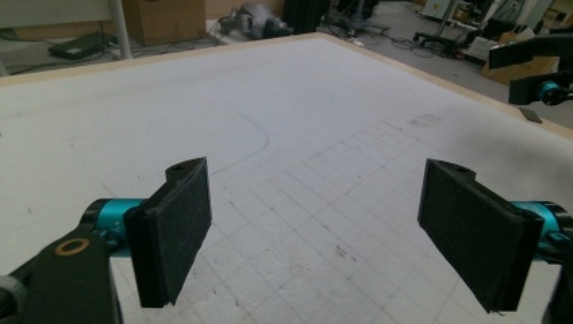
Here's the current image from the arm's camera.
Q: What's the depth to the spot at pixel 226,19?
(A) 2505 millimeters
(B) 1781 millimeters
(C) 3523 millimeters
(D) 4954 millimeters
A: A
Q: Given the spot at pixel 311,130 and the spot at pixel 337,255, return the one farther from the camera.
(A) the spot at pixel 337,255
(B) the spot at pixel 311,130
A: B
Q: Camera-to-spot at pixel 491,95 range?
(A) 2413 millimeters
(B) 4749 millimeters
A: A
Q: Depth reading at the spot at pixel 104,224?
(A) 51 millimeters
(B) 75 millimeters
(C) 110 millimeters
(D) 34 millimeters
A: B
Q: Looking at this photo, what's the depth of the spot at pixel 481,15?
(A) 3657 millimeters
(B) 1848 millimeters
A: A
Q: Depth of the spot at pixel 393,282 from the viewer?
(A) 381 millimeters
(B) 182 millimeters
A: B
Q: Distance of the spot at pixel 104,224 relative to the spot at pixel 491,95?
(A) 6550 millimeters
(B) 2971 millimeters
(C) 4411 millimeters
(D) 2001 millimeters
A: B
